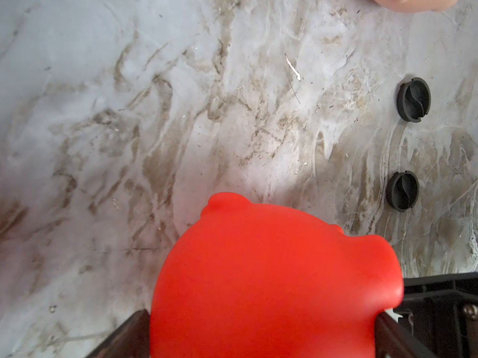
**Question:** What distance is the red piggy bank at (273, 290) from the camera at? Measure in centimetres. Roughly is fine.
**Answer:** 8 centimeters

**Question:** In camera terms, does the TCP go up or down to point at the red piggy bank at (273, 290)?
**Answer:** Up

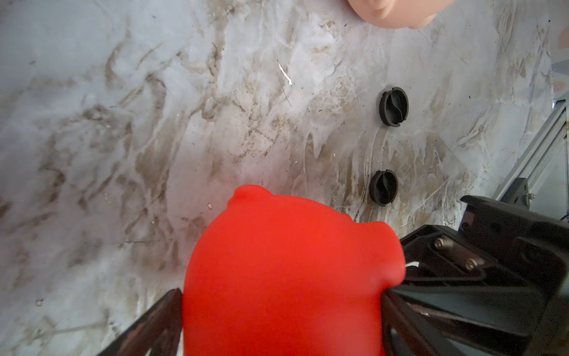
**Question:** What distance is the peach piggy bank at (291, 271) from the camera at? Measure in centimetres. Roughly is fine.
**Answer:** 8 centimeters

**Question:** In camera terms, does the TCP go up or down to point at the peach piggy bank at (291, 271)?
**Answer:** Up

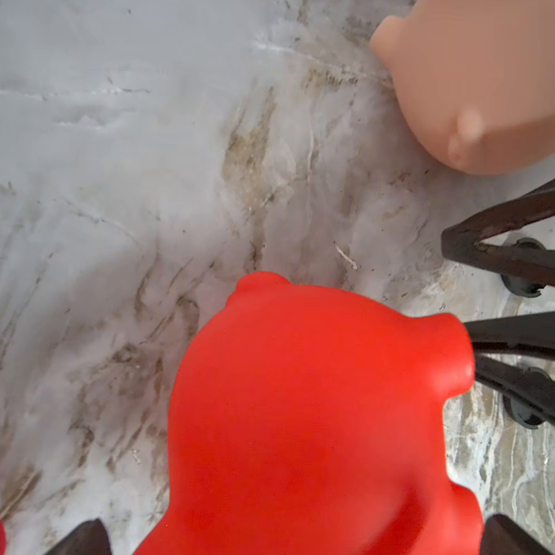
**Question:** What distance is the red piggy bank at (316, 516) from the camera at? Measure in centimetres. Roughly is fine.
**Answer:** 10 centimeters

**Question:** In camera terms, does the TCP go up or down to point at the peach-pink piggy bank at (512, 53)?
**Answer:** Up

